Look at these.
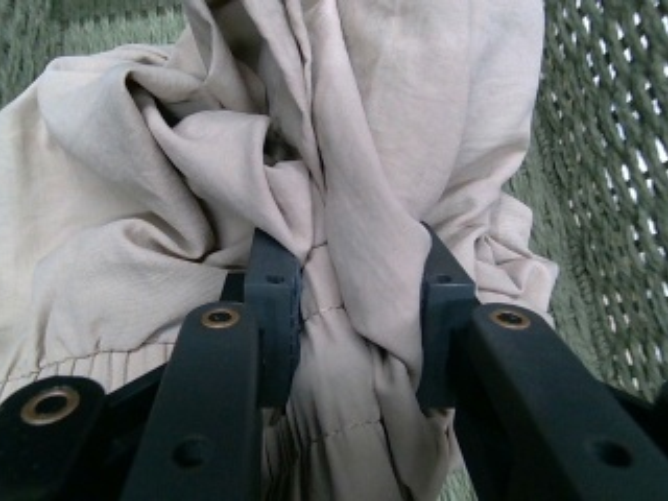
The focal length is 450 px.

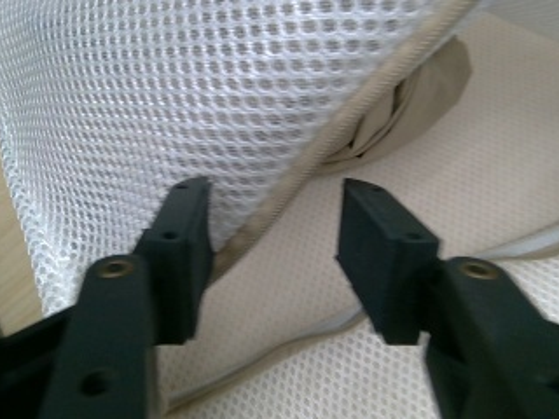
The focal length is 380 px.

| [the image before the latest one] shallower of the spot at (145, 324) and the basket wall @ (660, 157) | spot at (145, 324) |
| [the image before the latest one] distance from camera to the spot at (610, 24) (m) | 0.19 |
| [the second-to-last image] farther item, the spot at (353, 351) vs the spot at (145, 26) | spot at (145, 26) |
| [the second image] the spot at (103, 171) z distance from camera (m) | 0.14 |
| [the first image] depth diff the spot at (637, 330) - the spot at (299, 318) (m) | 0.10 |
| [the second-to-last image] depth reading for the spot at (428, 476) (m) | 0.09 |
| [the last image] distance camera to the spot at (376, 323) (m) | 0.08 |
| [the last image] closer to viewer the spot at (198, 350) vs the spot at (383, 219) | spot at (383, 219) |
